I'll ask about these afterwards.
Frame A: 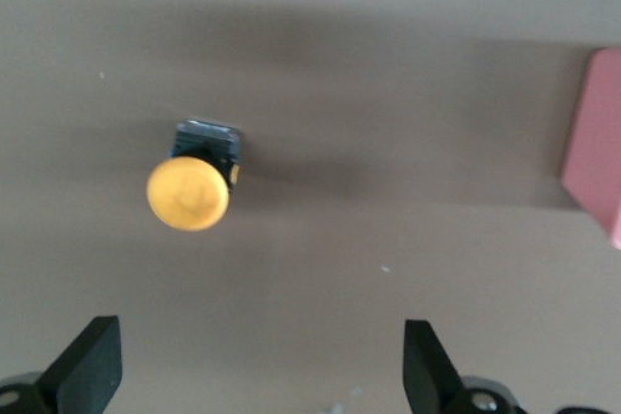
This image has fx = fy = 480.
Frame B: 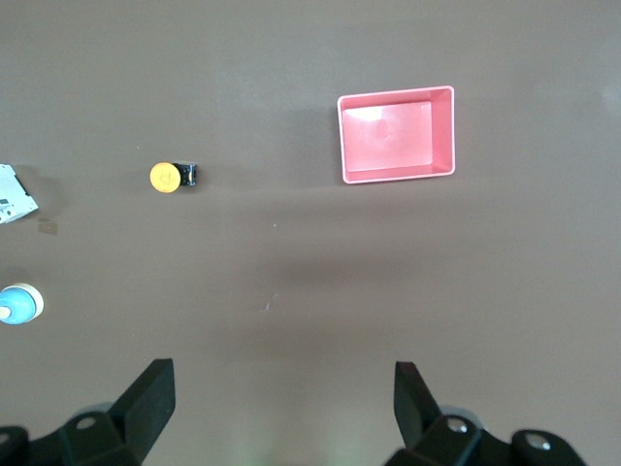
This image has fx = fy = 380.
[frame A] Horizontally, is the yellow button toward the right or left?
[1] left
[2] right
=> 1
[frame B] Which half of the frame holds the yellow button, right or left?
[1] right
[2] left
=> 2
